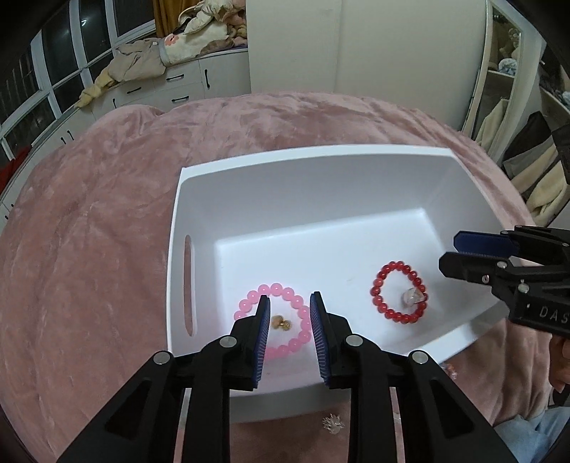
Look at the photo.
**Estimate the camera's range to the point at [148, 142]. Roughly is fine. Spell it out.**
Three hundred sixteen millimetres.

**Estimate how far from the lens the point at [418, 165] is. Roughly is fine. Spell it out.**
One hundred ninety millimetres.

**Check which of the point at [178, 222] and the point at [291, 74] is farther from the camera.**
The point at [291, 74].

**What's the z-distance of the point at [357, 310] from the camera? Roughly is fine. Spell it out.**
Two hundred two millimetres.

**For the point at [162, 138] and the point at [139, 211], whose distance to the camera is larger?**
The point at [162, 138].

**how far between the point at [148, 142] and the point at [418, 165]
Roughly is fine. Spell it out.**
Four hundred thirty millimetres.

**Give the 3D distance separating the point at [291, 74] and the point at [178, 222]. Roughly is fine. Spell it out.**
Nine hundred sixty-nine millimetres.

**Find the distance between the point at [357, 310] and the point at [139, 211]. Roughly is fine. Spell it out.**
Two hundred ninety-two millimetres.

